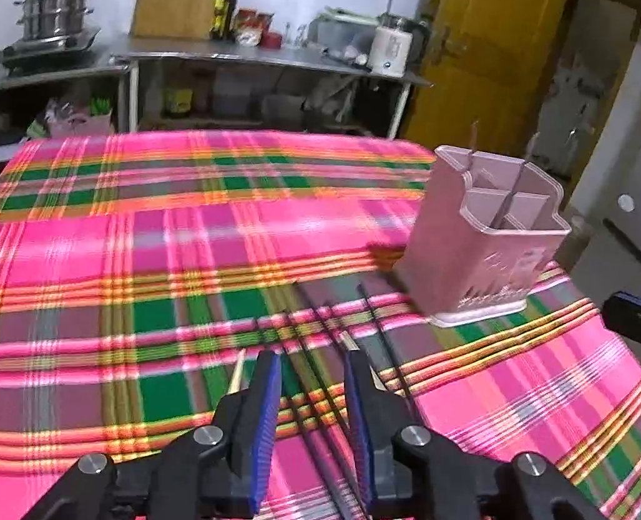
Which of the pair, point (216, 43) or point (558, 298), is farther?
point (216, 43)

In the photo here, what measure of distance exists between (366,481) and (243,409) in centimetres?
3.6

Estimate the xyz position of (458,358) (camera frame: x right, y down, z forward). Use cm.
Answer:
(12.5, 8.9, 32.3)

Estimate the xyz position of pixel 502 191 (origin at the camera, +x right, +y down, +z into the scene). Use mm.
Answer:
(176, -67, 338)

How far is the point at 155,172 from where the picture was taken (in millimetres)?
463

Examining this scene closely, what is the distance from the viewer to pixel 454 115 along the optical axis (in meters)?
1.666

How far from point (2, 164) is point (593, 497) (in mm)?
1688

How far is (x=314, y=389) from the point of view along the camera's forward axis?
0.273 metres

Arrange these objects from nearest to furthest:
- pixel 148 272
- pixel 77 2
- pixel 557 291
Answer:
pixel 148 272
pixel 557 291
pixel 77 2

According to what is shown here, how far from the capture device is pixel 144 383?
0.242 m

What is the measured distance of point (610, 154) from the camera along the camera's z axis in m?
2.280

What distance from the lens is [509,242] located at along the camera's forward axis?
1.004 feet

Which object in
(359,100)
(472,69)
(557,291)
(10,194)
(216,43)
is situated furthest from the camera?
(359,100)

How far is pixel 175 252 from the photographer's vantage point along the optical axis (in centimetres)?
35.2

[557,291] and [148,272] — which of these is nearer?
[148,272]

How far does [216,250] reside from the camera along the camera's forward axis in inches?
14.46

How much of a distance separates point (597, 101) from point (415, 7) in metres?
2.826

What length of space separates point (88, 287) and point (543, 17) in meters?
2.204

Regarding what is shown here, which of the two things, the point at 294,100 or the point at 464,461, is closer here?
the point at 464,461

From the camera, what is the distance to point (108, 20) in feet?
3.809

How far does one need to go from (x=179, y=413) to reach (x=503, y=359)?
0.951 ft

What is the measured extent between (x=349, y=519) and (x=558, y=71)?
13.136 feet

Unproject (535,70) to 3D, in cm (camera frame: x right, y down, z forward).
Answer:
(118.1, -104.1, 167.1)
